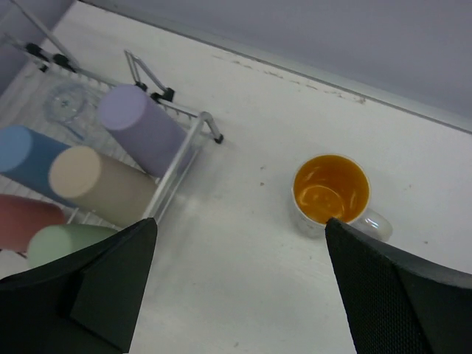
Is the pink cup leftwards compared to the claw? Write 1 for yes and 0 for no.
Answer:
1
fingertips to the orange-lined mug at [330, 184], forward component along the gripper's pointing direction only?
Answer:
7.3 in
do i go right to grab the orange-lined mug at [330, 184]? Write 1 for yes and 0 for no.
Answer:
1
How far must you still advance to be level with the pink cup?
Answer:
4.7 in
